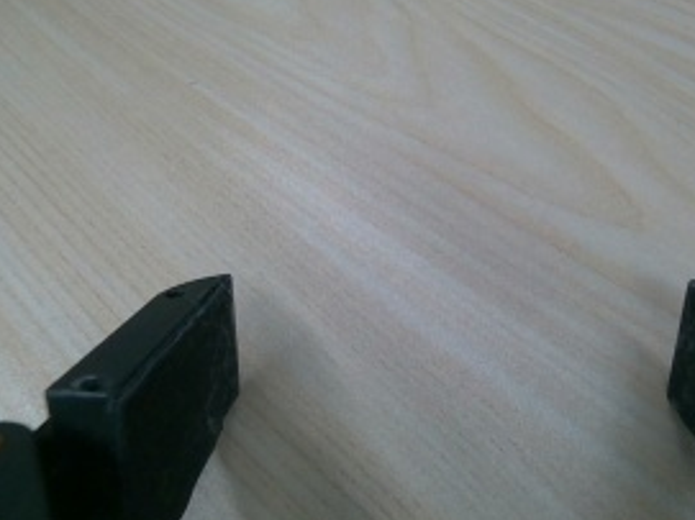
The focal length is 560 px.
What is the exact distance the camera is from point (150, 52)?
15.2 cm

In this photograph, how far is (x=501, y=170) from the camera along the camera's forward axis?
126mm

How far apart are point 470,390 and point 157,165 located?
8.6 cm

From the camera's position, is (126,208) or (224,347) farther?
(126,208)

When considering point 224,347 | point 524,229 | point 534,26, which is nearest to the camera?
point 224,347

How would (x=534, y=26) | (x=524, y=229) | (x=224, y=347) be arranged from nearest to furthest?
(x=224, y=347), (x=524, y=229), (x=534, y=26)

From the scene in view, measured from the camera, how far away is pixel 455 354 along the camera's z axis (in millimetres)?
105

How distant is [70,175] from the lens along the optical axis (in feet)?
0.436

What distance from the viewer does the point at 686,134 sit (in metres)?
0.127

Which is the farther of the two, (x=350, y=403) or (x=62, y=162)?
(x=62, y=162)

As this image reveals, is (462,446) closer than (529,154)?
Yes

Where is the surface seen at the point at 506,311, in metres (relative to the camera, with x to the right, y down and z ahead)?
(0.032, 0.010, 0.108)

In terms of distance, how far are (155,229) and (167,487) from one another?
68 mm

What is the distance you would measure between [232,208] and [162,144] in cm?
2.6

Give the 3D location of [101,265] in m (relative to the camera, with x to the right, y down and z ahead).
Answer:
(-0.051, 0.001, 0.120)

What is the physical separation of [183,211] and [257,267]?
2.3 cm

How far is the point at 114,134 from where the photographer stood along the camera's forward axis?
13.8 centimetres

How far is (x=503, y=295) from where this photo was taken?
0.361ft

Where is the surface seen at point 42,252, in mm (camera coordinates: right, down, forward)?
(-64, -2, 123)

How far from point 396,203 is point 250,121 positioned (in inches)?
1.69

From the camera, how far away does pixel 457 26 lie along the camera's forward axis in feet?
0.493

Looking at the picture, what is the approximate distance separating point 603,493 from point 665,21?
0.128 metres

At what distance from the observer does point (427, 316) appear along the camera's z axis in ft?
0.359
